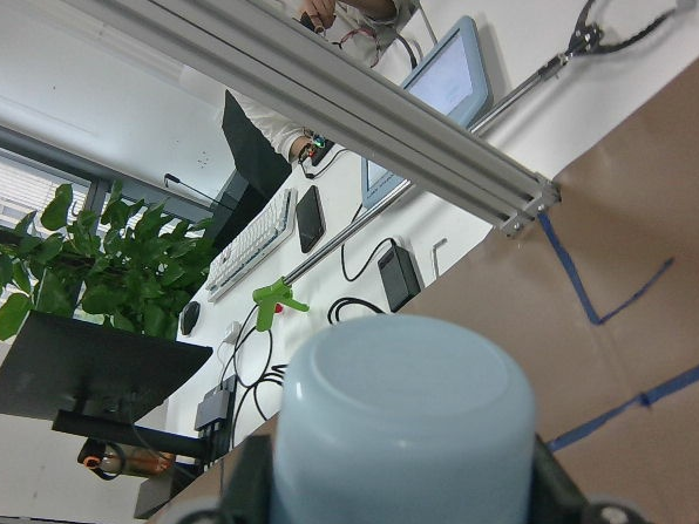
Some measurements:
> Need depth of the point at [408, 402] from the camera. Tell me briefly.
The range from the camera to the point at [408, 402] is 109 mm.
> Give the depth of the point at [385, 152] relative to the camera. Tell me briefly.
The point at [385, 152] is at a depth of 474 mm.
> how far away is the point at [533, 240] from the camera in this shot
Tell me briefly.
From the lens, the point at [533, 240] is about 555 mm away.
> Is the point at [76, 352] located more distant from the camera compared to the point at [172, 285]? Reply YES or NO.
NO.
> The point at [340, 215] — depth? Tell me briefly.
In this image, the depth of the point at [340, 215] is roughly 1085 mm.
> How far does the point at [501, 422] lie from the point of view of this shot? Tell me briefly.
The distance between the lens and the point at [501, 422] is 108 mm.
